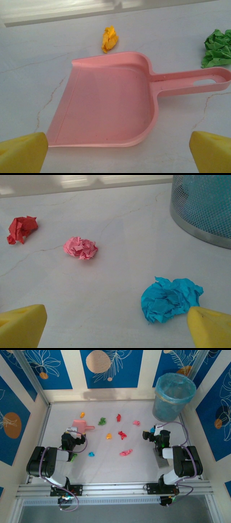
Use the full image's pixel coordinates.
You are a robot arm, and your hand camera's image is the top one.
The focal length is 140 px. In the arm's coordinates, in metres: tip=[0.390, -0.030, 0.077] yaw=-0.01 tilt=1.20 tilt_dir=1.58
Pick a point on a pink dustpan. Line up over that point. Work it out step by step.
Pink dustpan: at (108, 101)
Going straight down, the gripper lands at: (121, 164)
Offset right in the picture ~ -0.015 m
Offset up in the picture ~ 0.077 m
Picture right, in the arm's axes = (cos(yaw), sin(yaw)) = (cos(-0.01), sin(-0.01)) = (1.000, -0.010)
Picture up, in the arm's axes = (-sin(yaw), cos(yaw)) = (0.010, 1.000)
Move = offset right * picture right + offset up * picture up = -0.015 * (1.000, -0.010) + 0.077 * (0.010, 1.000) = (-0.014, 0.077) m
Goal = tip + move = (0.390, -0.030) + (-0.014, 0.077) = (0.376, 0.047) m
Distance to move = sqrt((-0.014)**2 + 0.077**2) = 0.078 m
Lined up before the move (within 0.02 m)? 0.078 >= 0.02, so no
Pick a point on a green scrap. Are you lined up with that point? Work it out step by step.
Green scrap: at (217, 48)
Going straight down, the gripper lands at: (121, 164)
Offset right in the picture ~ 0.153 m
Offset up in the picture ~ 0.151 m
Picture right, in the arm's axes = (cos(yaw), sin(yaw)) = (cos(-0.01), sin(-0.01)) = (1.000, -0.010)
Picture up, in the arm's axes = (-sin(yaw), cos(yaw)) = (0.010, 1.000)
Move = offset right * picture right + offset up * picture up = 0.153 * (1.000, -0.010) + 0.151 * (0.010, 1.000) = (0.155, 0.149) m
Goal = tip + move = (0.390, -0.030) + (0.155, 0.149) = (0.545, 0.119) m
Distance to move = sqrt(0.155**2 + 0.149**2) = 0.215 m
Lined up (within 0.02 m)? 0.215 >= 0.02, so no
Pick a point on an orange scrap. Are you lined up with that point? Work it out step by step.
Orange scrap: at (109, 39)
Going straight down, the gripper lands at: (121, 164)
Offset right in the picture ~ -0.015 m
Offset up in the picture ~ 0.206 m
Picture right, in the arm's axes = (cos(yaw), sin(yaw)) = (cos(-0.01), sin(-0.01)) = (1.000, -0.010)
Picture up, in the arm's axes = (-sin(yaw), cos(yaw)) = (0.010, 1.000)
Move = offset right * picture right + offset up * picture up = -0.015 * (1.000, -0.010) + 0.206 * (0.010, 1.000) = (-0.013, 0.206) m
Goal = tip + move = (0.390, -0.030) + (-0.013, 0.206) = (0.377, 0.176) m
Distance to move = sqrt((-0.013)**2 + 0.206**2) = 0.206 m
Lined up (within 0.02 m)? 0.206 >= 0.02, so no
